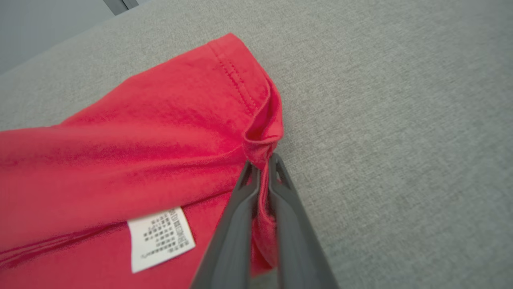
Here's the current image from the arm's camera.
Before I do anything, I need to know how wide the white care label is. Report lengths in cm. 3.1
